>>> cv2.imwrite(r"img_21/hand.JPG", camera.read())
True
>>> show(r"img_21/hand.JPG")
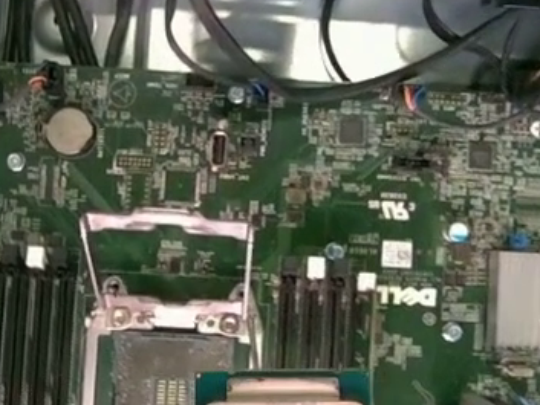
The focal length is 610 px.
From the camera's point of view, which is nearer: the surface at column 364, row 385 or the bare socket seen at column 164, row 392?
surface at column 364, row 385
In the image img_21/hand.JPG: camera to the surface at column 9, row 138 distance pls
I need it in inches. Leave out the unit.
10.3
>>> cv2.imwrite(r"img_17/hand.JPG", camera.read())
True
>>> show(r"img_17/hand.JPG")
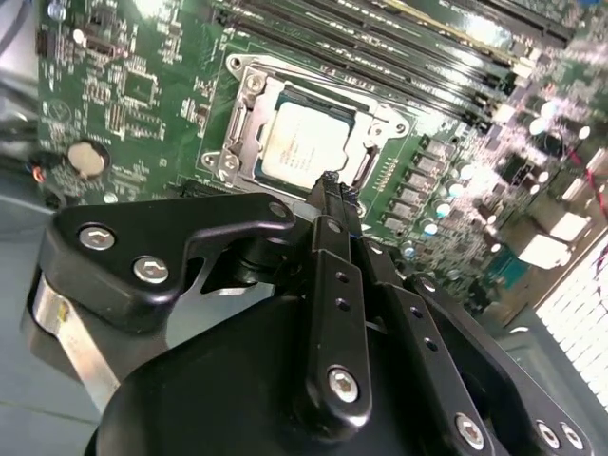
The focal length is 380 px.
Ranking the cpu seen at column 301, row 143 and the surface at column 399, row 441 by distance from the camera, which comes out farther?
cpu seen at column 301, row 143
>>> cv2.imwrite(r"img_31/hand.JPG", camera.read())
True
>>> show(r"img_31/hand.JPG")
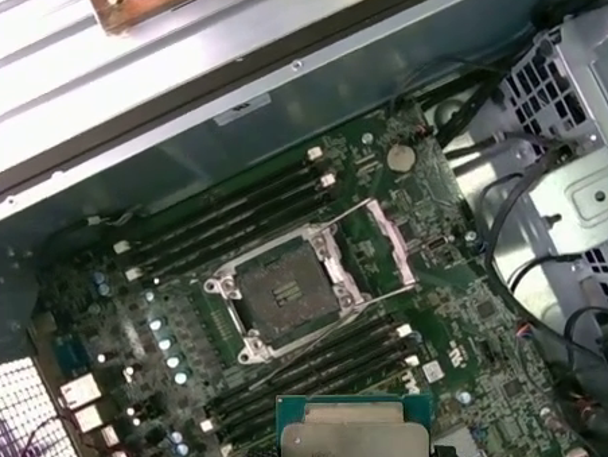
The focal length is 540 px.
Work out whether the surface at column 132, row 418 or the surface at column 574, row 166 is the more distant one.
surface at column 132, row 418
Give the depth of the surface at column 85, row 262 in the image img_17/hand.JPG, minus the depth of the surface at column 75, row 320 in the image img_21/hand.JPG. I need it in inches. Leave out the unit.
-7.5
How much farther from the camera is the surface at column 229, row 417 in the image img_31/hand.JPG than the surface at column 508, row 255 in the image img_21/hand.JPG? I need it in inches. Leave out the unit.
4.2
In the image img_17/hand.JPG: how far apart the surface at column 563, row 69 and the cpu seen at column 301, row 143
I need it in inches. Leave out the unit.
5.5
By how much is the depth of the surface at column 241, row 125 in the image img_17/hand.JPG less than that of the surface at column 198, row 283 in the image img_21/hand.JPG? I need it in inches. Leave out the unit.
2.4
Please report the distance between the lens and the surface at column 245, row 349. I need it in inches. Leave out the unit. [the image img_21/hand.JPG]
10.2
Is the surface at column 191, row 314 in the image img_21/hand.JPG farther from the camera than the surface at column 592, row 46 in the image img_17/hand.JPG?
Yes.
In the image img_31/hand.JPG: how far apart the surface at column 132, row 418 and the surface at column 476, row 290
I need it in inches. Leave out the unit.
10.1
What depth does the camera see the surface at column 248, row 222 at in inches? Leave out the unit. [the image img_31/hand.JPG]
15.0
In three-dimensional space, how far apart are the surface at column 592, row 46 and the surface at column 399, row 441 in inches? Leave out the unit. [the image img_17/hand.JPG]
8.5
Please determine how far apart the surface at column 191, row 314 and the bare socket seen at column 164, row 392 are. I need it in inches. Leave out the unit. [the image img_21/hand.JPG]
1.4
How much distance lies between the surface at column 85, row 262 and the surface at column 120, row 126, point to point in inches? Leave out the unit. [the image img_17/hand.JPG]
6.6
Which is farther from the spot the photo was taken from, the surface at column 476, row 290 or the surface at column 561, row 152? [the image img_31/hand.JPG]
surface at column 476, row 290
